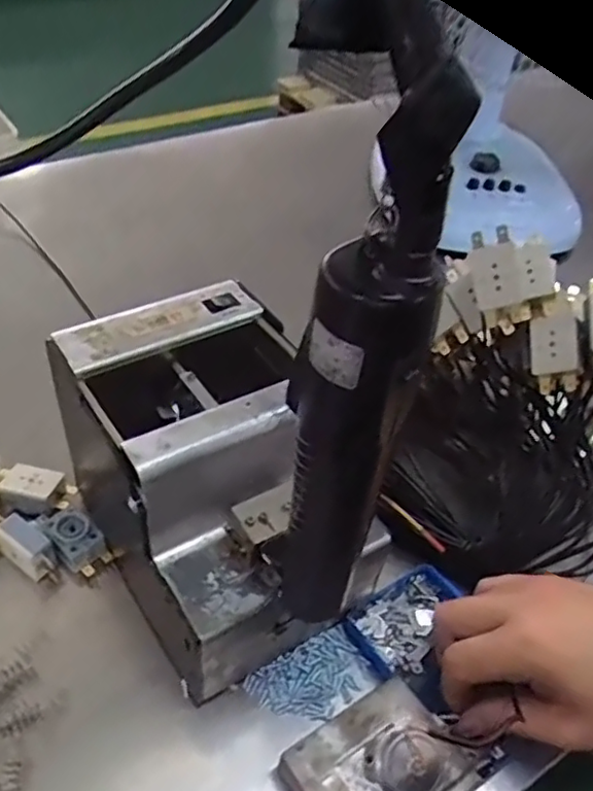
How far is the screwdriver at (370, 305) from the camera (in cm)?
24.5
